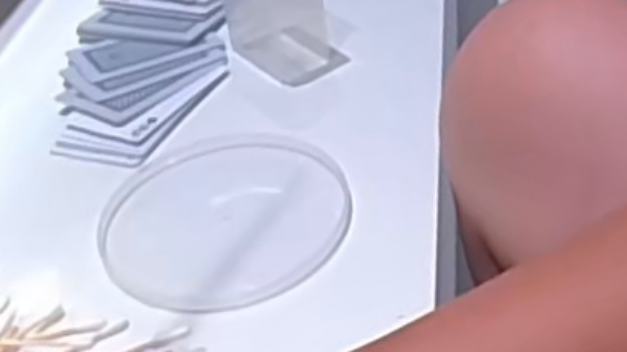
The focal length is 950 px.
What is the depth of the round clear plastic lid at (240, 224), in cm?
45.2
